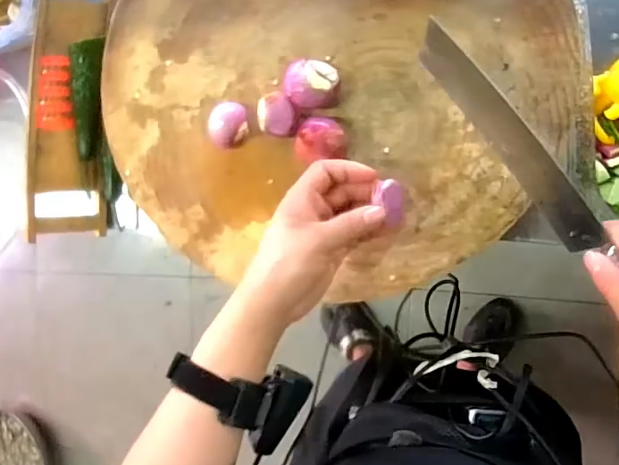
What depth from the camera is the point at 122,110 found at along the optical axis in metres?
0.543

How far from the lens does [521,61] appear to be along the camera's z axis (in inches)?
17.71

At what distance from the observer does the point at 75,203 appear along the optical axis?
61.6cm

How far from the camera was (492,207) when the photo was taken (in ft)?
1.515

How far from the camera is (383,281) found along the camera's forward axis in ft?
1.599

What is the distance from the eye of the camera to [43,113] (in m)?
0.590

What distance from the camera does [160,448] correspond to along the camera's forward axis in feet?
1.103
